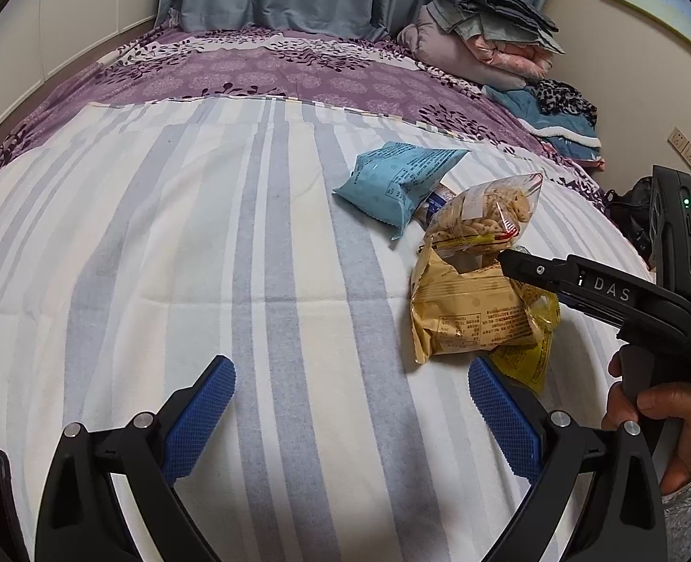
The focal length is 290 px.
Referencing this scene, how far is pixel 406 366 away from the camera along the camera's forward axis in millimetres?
166

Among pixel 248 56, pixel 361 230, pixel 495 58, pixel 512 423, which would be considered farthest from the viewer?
pixel 495 58

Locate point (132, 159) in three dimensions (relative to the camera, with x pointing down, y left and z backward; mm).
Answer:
(-125, 223, -226)

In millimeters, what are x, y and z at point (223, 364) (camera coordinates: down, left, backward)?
(33, 48, -104)

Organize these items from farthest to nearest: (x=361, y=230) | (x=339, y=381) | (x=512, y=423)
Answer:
(x=361, y=230) → (x=339, y=381) → (x=512, y=423)

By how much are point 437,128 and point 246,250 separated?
0.57 metres

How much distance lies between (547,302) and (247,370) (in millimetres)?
196

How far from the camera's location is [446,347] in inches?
6.27

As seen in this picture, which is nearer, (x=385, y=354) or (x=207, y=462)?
(x=207, y=462)

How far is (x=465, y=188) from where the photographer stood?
0.992ft

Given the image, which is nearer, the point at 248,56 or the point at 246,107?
the point at 246,107

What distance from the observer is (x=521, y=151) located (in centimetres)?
68.4

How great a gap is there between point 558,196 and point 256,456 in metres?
0.57

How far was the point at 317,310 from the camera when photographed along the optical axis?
174mm

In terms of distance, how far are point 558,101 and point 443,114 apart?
28.93 inches

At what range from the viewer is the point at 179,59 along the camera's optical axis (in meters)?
0.55

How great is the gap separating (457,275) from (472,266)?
23 millimetres

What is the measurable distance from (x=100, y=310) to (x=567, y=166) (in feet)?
4.16

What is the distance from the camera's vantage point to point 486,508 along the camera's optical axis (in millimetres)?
119

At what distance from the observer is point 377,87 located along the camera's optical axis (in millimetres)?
650

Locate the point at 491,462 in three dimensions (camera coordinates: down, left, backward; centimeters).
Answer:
(11.2, -8.9, -13.8)

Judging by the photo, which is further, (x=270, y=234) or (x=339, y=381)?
(x=270, y=234)

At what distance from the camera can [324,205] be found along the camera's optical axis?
0.23 meters
